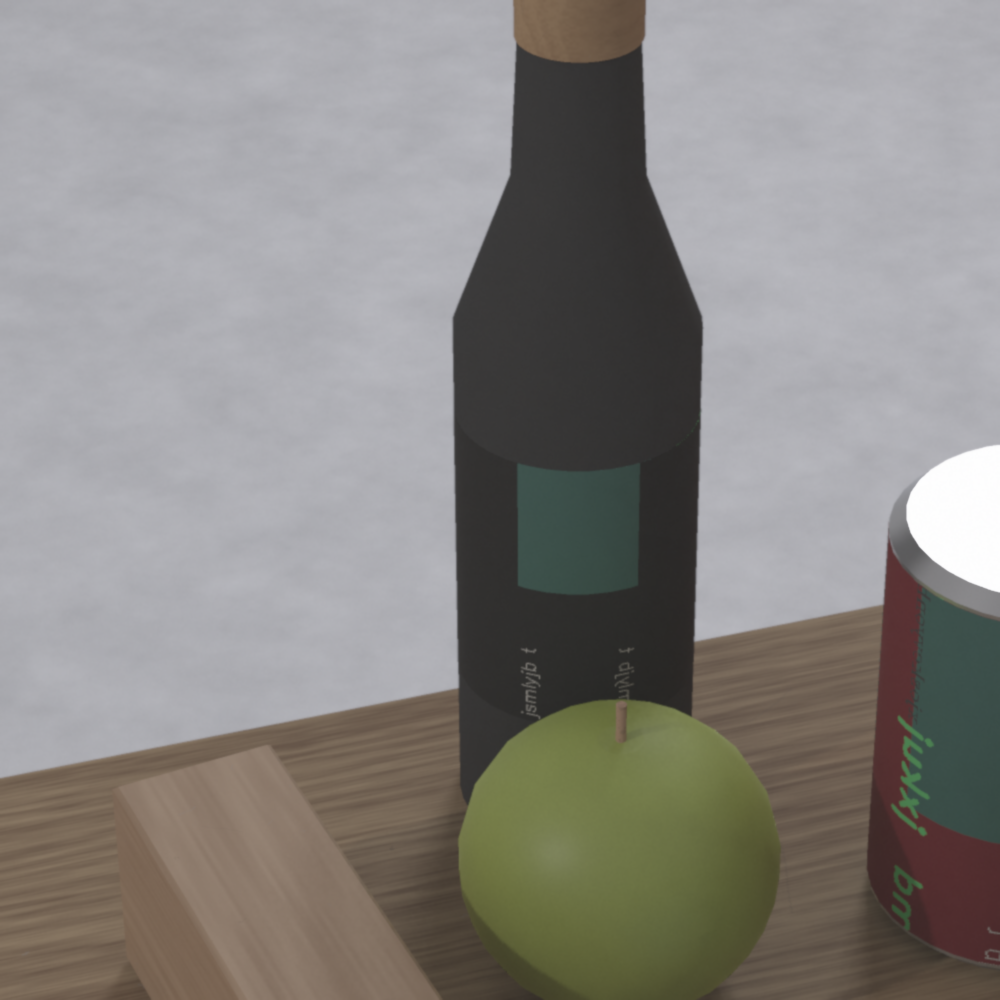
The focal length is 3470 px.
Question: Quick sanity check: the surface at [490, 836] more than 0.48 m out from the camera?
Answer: yes

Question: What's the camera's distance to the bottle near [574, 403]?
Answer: 0.81 m from the camera.

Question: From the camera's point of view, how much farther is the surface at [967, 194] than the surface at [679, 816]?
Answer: Roughly 1.88 m.

